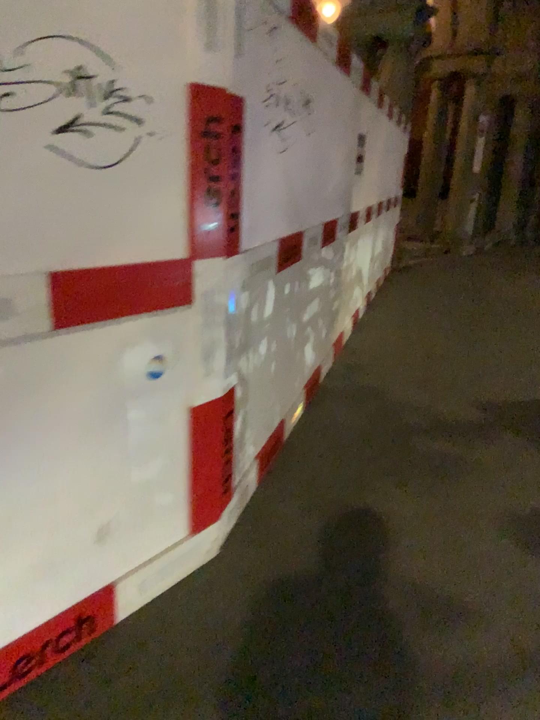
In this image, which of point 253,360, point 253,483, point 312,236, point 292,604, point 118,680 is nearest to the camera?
point 118,680

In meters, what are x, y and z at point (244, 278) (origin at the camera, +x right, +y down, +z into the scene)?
(-0.09, -0.28, 2.25)

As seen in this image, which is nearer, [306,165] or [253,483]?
[253,483]

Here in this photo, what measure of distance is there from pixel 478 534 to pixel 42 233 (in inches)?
81.7

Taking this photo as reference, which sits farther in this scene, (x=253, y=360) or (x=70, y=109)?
(x=253, y=360)

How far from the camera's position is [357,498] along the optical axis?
274 centimetres

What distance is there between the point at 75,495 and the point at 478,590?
4.80ft

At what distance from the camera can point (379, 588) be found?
214 centimetres

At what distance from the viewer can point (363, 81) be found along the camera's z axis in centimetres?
455

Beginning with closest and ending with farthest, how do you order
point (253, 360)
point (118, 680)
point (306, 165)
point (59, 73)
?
1. point (59, 73)
2. point (118, 680)
3. point (253, 360)
4. point (306, 165)

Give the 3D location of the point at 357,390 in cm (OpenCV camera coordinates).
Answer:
(61, 27, 412)

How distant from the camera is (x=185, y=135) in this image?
1.75m

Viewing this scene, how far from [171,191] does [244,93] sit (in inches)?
19.4

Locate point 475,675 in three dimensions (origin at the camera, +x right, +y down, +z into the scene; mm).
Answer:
(621, 971, 1789)

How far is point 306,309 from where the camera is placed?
3.43 m

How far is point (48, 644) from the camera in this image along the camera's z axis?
1.72 m

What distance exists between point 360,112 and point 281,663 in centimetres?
394

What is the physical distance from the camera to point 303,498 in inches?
107

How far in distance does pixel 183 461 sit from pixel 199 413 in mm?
174

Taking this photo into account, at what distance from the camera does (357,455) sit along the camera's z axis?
10.4ft

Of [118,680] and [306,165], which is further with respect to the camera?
[306,165]

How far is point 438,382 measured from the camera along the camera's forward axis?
14.2 feet

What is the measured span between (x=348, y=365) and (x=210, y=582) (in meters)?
2.72
